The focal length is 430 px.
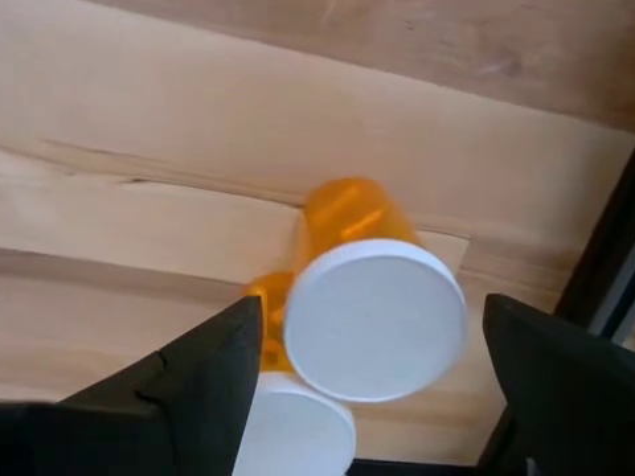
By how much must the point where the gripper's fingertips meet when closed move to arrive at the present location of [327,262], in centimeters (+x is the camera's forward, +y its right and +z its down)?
(-0.9, -1.4, -1.3)

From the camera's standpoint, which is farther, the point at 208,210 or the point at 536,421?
the point at 208,210

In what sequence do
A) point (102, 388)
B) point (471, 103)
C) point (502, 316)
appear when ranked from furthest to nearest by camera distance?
point (471, 103), point (502, 316), point (102, 388)

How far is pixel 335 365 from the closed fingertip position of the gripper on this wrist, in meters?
0.018

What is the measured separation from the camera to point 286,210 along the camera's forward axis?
0.519ft

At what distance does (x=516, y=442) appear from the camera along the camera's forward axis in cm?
20.9

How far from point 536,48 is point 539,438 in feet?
0.388

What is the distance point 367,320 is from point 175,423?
54 mm

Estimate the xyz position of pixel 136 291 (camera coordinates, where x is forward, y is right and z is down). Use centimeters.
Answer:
(17.2, -7.1, 2.1)

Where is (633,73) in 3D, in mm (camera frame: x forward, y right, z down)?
(138, 107, -56)

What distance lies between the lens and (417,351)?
10.8 cm

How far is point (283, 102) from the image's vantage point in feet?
0.464

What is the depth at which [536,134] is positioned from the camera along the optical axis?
147 millimetres

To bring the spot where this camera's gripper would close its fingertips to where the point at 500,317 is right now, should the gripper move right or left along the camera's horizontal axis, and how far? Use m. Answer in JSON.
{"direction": "right", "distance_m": 0.024}

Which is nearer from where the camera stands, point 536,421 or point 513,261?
point 536,421

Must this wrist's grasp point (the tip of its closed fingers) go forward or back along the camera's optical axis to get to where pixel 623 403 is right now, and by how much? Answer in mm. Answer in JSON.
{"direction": "back", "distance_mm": 50}

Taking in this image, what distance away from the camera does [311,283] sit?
3.94 inches

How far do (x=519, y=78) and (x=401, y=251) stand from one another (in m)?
0.084

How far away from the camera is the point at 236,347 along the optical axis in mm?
84

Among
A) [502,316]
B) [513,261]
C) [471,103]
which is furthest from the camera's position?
[513,261]

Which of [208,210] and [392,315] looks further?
[208,210]

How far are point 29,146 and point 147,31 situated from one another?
2.23 inches

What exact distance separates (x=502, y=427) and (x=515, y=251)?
0.330 feet

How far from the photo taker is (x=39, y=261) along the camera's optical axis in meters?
0.166

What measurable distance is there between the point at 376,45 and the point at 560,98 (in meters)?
0.066

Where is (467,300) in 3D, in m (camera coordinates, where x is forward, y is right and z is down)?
(0.177, 0.064, 0.026)

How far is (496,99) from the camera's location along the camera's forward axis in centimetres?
14.2
